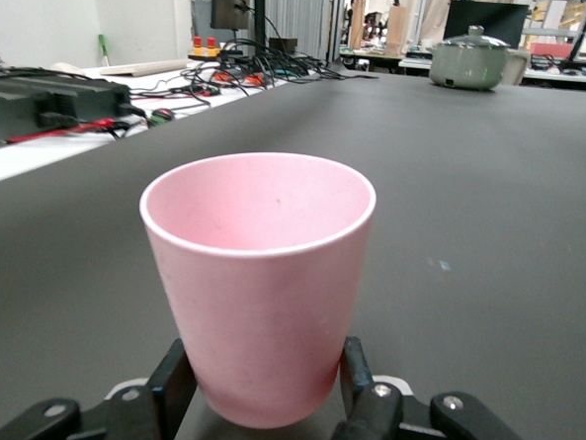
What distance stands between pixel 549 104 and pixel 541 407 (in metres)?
1.219

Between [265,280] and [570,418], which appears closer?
[265,280]

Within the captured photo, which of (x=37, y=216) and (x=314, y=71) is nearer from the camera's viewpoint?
(x=37, y=216)

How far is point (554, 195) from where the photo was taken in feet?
1.444

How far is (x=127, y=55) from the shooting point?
2.617m

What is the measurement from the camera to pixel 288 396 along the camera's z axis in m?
0.122

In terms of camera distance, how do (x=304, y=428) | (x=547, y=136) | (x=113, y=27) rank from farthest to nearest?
(x=113, y=27), (x=547, y=136), (x=304, y=428)

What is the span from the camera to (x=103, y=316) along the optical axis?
21.7 centimetres

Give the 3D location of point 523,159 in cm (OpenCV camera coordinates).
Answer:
(34.2, -8.9, 56.7)

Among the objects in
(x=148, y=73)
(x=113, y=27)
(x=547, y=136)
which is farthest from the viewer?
(x=113, y=27)

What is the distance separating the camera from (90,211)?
0.337 meters

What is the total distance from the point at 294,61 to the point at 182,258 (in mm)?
1493

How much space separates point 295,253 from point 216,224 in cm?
7.0

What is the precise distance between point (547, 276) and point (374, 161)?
272 mm

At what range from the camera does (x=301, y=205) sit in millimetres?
152

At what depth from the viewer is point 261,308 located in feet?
0.313

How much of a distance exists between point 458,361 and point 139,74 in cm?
127.4

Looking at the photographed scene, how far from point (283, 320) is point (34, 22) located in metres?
2.762

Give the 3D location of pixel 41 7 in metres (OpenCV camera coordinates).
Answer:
(-1.434, -1.208, 2.190)

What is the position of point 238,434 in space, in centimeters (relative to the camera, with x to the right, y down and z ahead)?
(-2.3, 9.1, 15.9)

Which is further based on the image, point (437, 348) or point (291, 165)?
point (437, 348)

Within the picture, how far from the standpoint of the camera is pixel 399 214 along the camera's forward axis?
1.205ft

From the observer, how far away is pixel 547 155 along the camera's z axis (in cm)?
59.9
